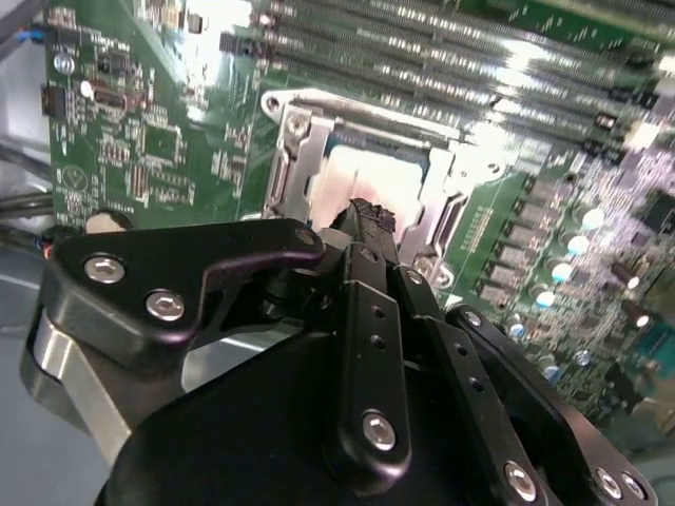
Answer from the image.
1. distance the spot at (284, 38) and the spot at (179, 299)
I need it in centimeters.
roughly 12.3 centimeters
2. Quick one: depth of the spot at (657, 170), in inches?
roughly 6.5 inches
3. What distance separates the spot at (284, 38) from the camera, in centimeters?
roughly 15.7 centimeters
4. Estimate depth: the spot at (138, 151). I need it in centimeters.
roughly 18.5 centimeters
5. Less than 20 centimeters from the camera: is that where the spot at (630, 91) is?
yes
